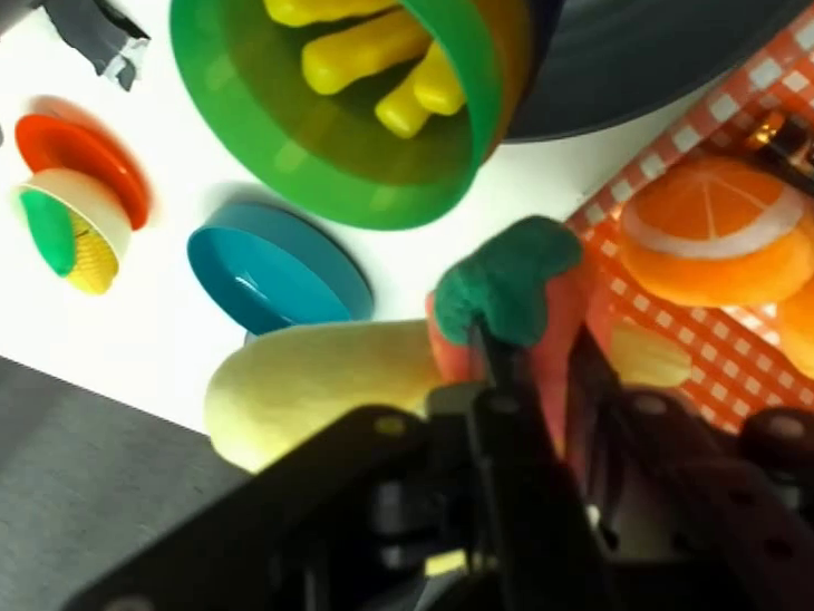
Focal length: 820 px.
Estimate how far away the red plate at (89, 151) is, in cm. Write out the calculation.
Real span: about 9.4 cm
Edges: (16, 124), (148, 197)
Span in pixels = sqrt((148 - 16)^2 + (197 - 124)^2) = 151 px
Depth = focal length * real span / span in pixels = 820 * 9.4 / 151 = 51.0 cm
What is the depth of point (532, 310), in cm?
15.7
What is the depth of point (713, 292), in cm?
23.8
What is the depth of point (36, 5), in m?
0.325
